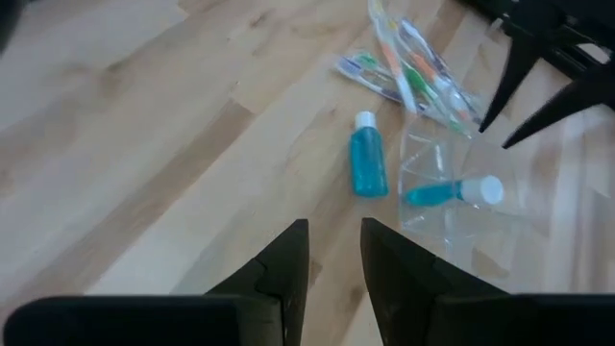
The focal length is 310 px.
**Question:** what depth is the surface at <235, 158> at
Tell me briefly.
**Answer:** It's roughly 28.4 cm from the lens.

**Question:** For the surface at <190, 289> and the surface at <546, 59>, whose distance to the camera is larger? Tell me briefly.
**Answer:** My answer is the surface at <546, 59>.

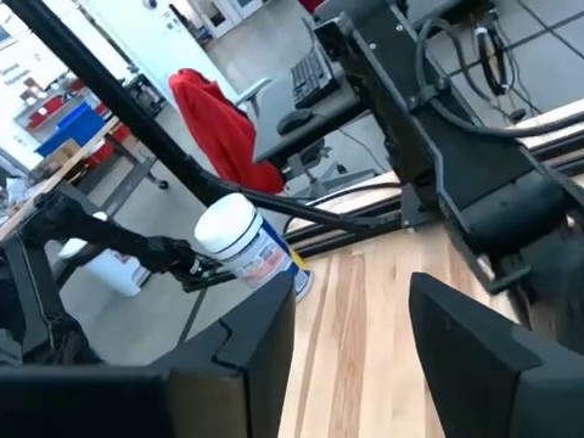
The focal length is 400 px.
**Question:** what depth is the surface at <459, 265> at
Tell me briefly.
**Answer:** It's roughly 56.5 cm from the lens.

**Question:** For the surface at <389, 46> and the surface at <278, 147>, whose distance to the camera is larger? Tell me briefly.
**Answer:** My answer is the surface at <278, 147>.

